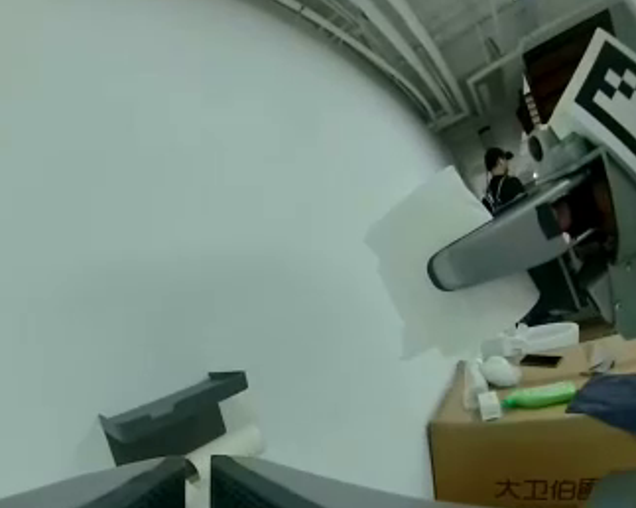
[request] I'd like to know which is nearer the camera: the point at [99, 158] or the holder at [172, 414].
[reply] the holder at [172, 414]
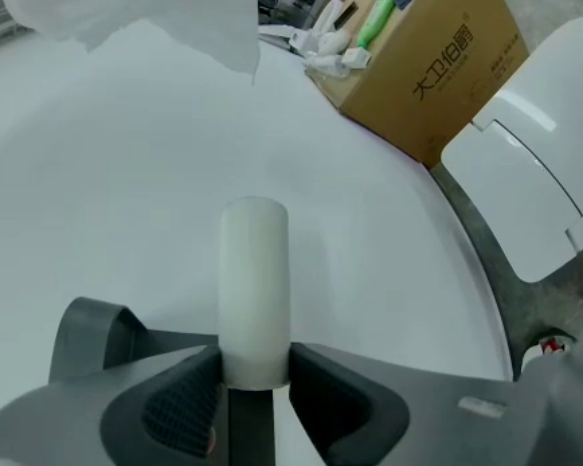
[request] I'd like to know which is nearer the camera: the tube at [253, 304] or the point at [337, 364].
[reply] the point at [337, 364]
